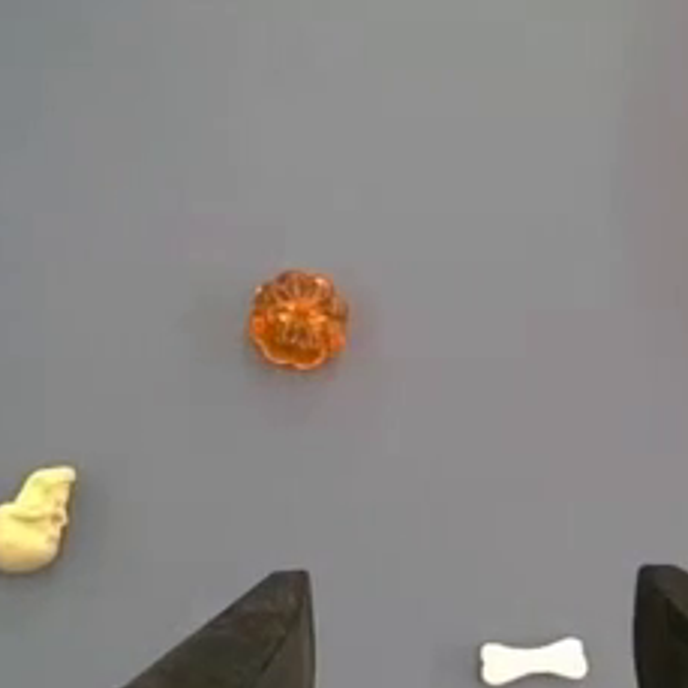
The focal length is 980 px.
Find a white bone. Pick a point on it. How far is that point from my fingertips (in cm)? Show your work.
Where the fingertips would meet: pixel (472, 621), depth ≈ 10.9 cm
White bone: pixel (533, 662), depth ≈ 22.1 cm
Forward = object depth - fingertip depth = 22.1 - 10.9 = 11.2 cm
Right of the fingertips ≈ 2.5 cm
Down from the fingertips ≈ 2.9 cm
Straight-line distance = sqrt(forward^2 + right^2 + down^2) = sqrt(11.2^2 + 2.5^2 + 2.9^2) = 11.8 cm
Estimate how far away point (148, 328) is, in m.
0.226
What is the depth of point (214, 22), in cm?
25.2
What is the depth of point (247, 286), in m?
0.234
